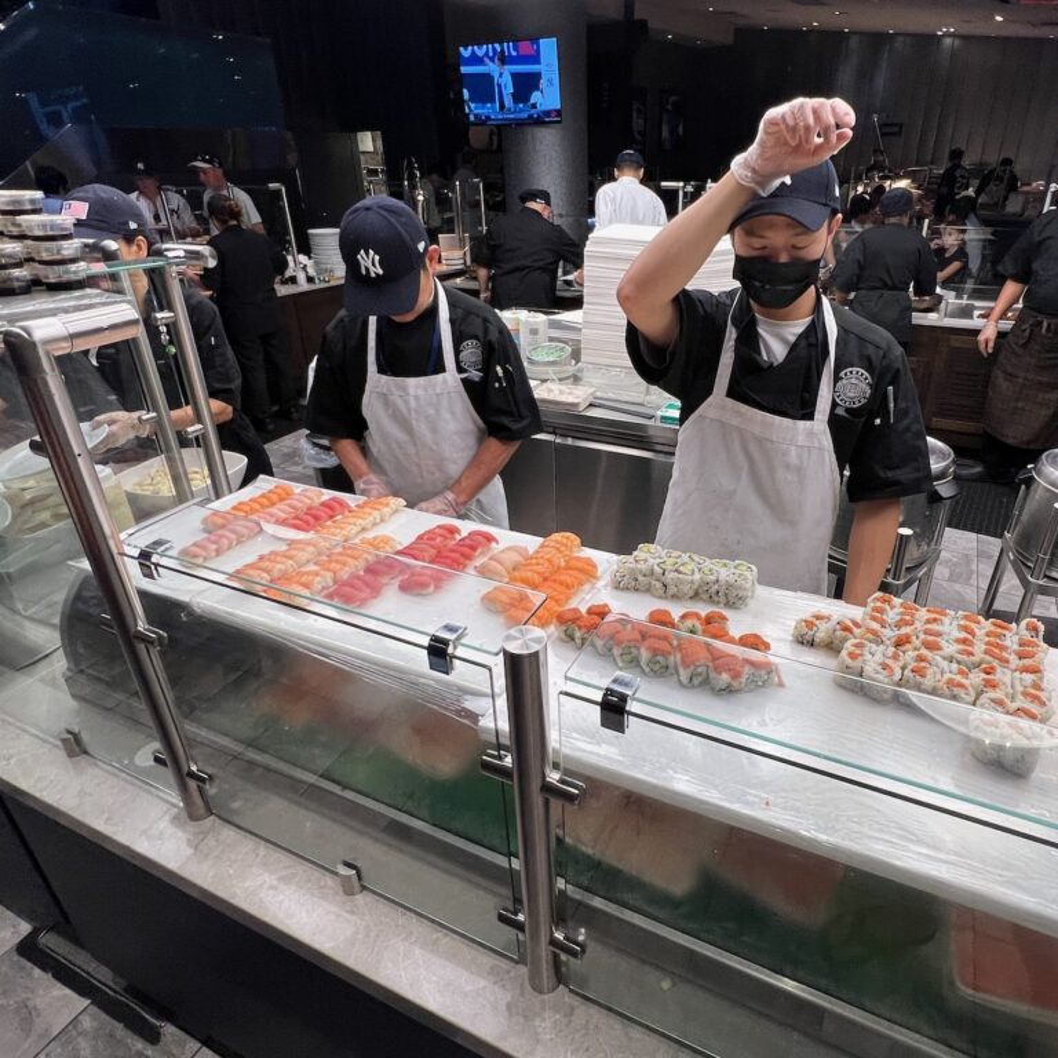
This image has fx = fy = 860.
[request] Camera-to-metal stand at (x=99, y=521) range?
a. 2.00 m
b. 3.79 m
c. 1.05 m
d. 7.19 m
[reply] c.
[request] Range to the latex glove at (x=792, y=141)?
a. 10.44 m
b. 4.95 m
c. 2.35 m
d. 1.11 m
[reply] d.
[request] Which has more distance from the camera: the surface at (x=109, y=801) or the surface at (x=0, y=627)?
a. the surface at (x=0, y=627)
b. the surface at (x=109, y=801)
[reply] a.
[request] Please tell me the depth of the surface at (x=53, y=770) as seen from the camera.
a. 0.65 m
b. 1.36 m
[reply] b.
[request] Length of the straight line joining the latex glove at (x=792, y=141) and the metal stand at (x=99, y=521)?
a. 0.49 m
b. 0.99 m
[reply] b.
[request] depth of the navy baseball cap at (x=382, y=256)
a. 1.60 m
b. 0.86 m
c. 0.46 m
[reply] a.
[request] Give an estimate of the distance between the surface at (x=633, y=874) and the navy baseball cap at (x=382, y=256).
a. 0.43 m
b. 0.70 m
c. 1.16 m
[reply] c.
